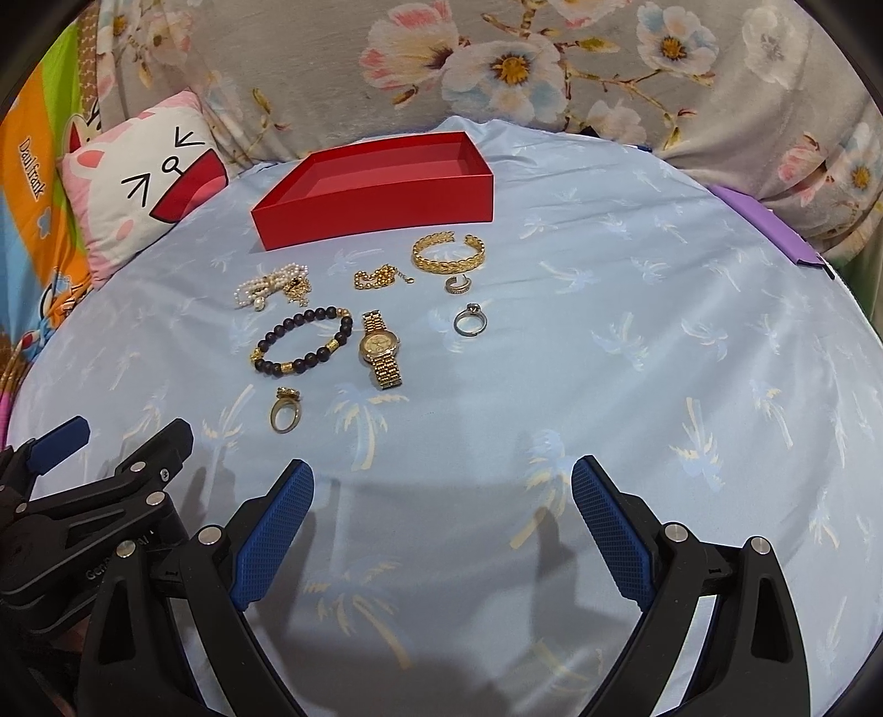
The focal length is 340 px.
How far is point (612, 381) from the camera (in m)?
0.173
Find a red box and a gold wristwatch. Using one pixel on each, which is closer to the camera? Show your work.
Red box: pixel (421, 180), depth ≈ 27.1 cm
Gold wristwatch: pixel (378, 347), depth ≈ 19.5 cm
Depths: 19.5 < 27.1
Answer: gold wristwatch
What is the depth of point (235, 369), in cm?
20.0
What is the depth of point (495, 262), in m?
0.258
